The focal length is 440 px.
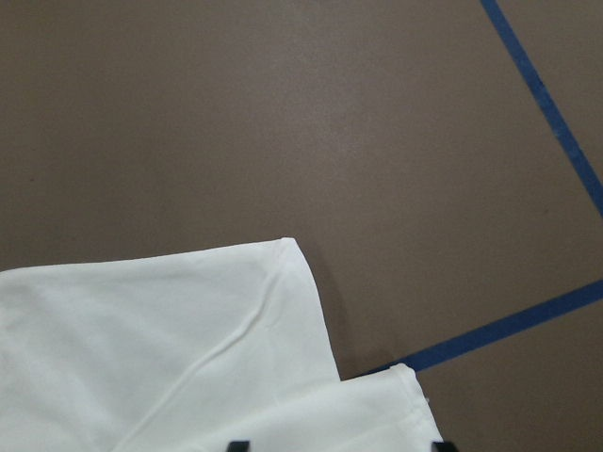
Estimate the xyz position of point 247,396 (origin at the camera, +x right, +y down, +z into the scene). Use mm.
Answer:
(-30, 94, 237)

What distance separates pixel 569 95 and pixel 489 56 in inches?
2.21

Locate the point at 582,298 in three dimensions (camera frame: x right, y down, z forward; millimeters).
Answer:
(158, 42, 245)

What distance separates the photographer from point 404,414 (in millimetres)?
230

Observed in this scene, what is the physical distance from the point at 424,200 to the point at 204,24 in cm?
19.3

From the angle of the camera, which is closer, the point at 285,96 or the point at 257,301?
the point at 257,301

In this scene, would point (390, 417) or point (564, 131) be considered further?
point (564, 131)

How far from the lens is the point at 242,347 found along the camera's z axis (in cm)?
24.5

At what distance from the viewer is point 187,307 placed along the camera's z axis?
253mm

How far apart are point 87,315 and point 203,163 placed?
113 mm

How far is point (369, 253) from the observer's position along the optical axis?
0.26m

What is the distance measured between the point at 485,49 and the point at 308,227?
0.17 metres

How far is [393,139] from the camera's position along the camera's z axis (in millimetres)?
275

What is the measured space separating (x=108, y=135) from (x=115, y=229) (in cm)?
6.4

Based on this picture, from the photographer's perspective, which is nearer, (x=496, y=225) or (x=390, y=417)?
(x=390, y=417)

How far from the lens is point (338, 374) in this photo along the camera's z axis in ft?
0.79

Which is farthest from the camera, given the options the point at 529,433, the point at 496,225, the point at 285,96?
the point at 285,96

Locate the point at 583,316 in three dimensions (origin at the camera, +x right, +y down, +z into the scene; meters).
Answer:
(0.157, 0.052, 0.243)

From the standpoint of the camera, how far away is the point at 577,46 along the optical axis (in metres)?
0.29

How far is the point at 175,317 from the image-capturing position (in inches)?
9.89

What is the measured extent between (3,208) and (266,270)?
17.3cm

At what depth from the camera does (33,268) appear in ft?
0.86

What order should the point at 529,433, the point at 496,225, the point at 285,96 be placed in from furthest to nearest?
the point at 285,96 → the point at 496,225 → the point at 529,433
